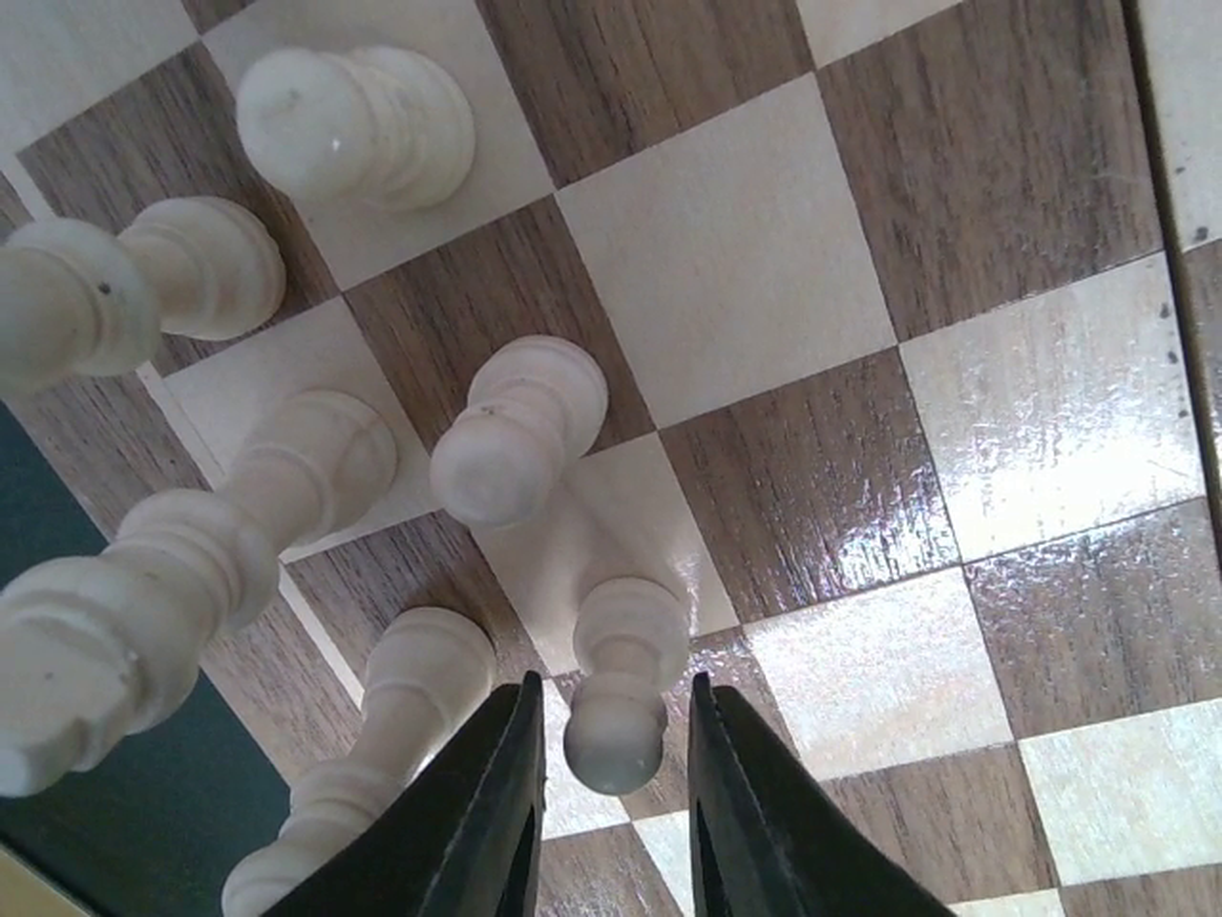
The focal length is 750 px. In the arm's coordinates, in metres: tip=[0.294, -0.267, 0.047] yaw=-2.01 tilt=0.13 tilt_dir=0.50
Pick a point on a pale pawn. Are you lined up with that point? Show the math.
Pale pawn: at (629, 640)
Going straight down, the gripper lands at: (618, 722)
Error right in the image ≈ 0.001 m
Error up in the image ≈ 0.009 m
Image right, in the arm's axes = (cos(yaw), sin(yaw)) = (cos(-2.01), sin(-2.01)) = (-0.425, -0.905)
Image up, in the arm's axes = (-sin(yaw), cos(yaw)) = (0.905, -0.425)
Move = error right × image right + error up × image up = 0.001 × (-0.425, -0.905) + 0.009 × (0.905, -0.425) = (0.008, -0.005) m
Goal = tip + move = (0.294, -0.267) + (0.008, -0.005) = (0.302, -0.272) m
Distance to move = √(0.008² + (-0.005)²) = 0.009 m
Lined up (within 0.02 m)? 0.009 < 0.02, so yes
